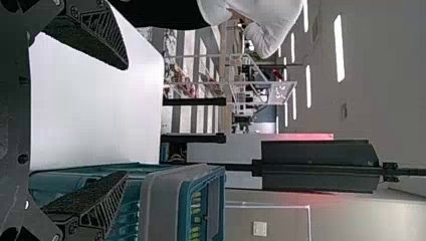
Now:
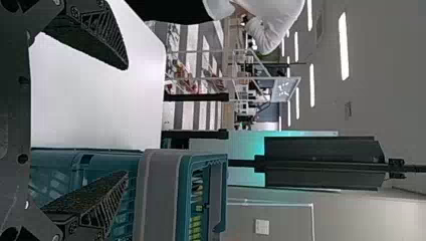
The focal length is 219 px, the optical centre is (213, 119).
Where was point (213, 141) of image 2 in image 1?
[211, 145]
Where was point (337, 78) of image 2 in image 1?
[333, 80]
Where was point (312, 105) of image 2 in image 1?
[309, 106]
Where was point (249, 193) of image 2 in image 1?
[247, 195]
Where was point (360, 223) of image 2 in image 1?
[356, 224]
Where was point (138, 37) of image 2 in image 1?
[136, 52]
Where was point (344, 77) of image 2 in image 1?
[339, 79]
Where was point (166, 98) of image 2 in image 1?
[164, 103]
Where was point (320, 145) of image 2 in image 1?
[315, 149]
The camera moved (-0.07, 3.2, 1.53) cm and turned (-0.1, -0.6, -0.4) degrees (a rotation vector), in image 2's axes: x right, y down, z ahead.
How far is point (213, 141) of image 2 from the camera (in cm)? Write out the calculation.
Same point in image 1: (211, 145)
Lens distortion: small
Corrected for the turn = (211, 145) rotated by (0.1, 0.6, 0.4) degrees = (213, 145)
Shift in y = 145 - 141 = 4 px, too small to triangulate
Depth by eye ≈ 229.8 cm
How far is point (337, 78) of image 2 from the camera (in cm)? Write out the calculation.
Same point in image 1: (333, 80)
Lens distortion: small
Corrected for the turn = (333, 80) rotated by (0.1, 0.6, 0.4) degrees = (336, 80)
Shift in y = 80 - 78 = 2 px, too small to triangulate
Depth by eye ≈ 421.0 cm
